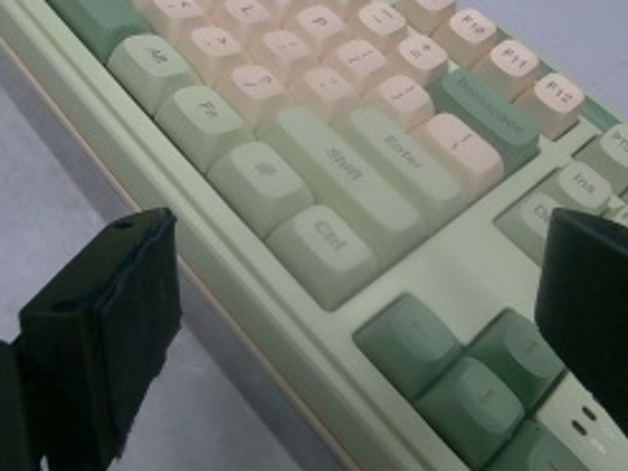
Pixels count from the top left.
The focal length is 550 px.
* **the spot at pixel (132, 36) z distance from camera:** 15 centimeters
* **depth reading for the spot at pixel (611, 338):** 8 centimeters
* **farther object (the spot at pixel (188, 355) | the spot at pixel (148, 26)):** the spot at pixel (148, 26)
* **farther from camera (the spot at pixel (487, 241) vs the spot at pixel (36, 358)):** the spot at pixel (487, 241)
